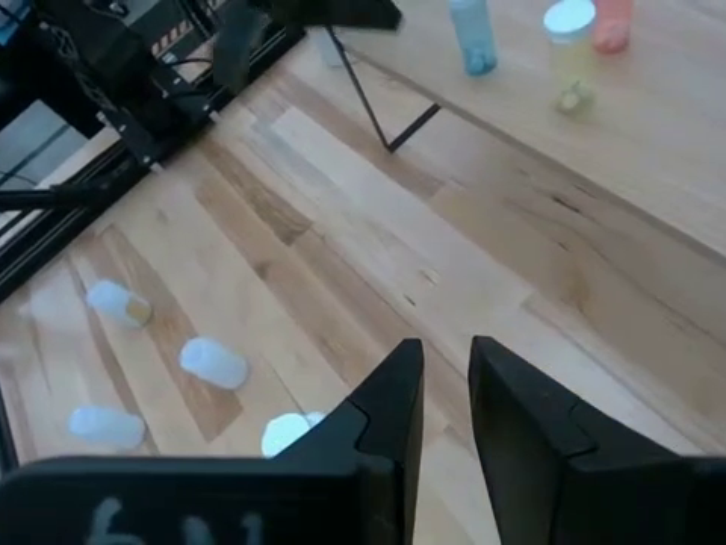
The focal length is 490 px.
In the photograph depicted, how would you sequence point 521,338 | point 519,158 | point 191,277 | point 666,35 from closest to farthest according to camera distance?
point 666,35 → point 521,338 → point 519,158 → point 191,277

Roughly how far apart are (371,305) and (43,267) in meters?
0.516

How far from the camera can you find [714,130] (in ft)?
0.846

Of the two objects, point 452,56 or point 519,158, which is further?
point 519,158

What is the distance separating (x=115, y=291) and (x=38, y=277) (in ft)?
0.784

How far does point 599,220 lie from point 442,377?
19.5cm

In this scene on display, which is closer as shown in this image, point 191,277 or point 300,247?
point 300,247

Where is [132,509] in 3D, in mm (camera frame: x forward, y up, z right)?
(36, -17, -17)

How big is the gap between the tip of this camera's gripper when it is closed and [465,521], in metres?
0.294

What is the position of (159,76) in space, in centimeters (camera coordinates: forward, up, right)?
(67.9, 26.2, -27.0)

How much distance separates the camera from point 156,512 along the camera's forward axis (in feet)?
0.119

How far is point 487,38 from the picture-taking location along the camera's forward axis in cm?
32.8

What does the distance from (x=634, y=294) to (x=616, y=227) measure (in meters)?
0.065

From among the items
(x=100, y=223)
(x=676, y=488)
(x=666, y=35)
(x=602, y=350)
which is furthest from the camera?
(x=100, y=223)

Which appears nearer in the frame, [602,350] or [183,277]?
[602,350]

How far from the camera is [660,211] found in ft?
0.820

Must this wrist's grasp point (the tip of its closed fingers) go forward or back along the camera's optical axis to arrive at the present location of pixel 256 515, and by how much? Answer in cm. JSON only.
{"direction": "back", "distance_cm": 7.2}

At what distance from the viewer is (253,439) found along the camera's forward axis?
44.8 cm

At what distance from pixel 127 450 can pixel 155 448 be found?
3.3 cm

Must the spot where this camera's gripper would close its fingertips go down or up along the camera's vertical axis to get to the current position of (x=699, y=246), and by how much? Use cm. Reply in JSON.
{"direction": "up", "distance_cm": 3.3}

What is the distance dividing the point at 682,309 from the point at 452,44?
0.270 metres

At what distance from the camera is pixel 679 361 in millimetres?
340

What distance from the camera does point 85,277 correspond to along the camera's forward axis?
66.4 cm

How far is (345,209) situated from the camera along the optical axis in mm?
539

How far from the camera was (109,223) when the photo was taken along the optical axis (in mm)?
704

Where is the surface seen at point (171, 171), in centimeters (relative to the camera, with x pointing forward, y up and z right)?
(70.4, 14.0, -26.3)

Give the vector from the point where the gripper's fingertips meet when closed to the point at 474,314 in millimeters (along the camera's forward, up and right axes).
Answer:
(314, -17, 78)
